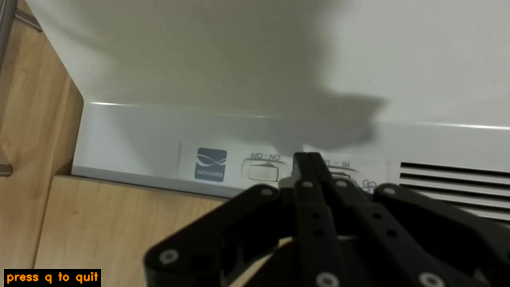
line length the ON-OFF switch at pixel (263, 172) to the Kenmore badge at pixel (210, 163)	40 millimetres
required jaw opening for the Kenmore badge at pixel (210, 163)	23 millimetres
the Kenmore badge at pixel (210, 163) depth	211 millimetres
